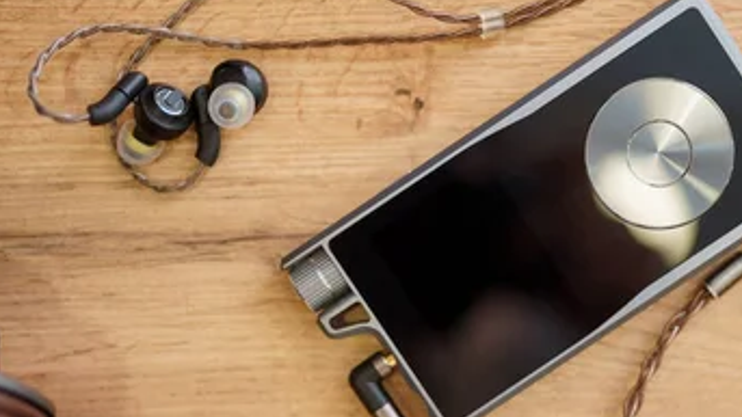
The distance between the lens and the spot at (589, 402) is 48.1 cm.
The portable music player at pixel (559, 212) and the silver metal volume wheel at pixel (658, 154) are 3.0 cm apart.
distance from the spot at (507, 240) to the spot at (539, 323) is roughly 2.3 cm
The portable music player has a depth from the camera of 46.8 cm.
